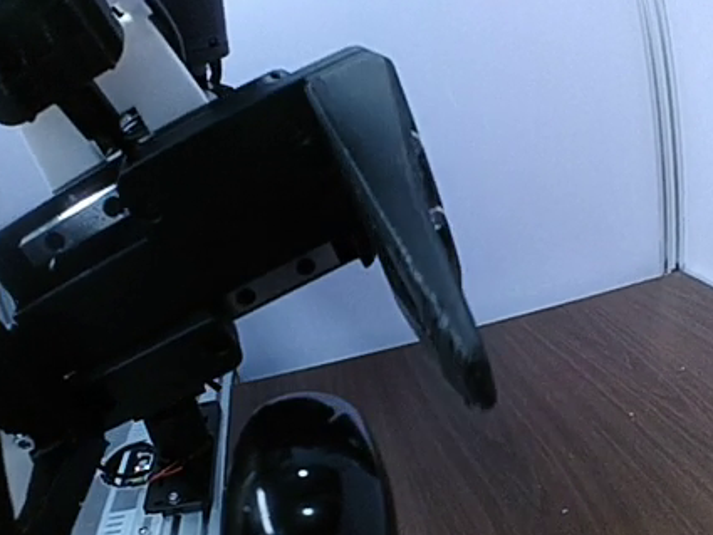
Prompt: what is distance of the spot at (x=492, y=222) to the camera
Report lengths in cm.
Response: By my estimate, the spot at (x=492, y=222) is 79.6 centimetres from the camera.

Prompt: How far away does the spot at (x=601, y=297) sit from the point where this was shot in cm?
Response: The spot at (x=601, y=297) has a depth from the camera of 78.3 centimetres.

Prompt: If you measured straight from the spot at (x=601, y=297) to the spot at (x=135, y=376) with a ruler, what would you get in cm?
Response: The estimated distance from the spot at (x=135, y=376) to the spot at (x=601, y=297) is 75.6 centimetres.

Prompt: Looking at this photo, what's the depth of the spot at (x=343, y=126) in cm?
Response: In this image, the depth of the spot at (x=343, y=126) is roughly 11.5 centimetres.

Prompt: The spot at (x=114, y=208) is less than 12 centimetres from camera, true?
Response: No

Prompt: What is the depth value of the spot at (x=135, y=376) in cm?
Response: Along the camera's viewing axis, the spot at (x=135, y=376) is 15.7 centimetres out.

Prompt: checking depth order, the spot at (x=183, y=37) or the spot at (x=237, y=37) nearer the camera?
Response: Out of the spot at (x=183, y=37) and the spot at (x=237, y=37), closest to the camera is the spot at (x=183, y=37).

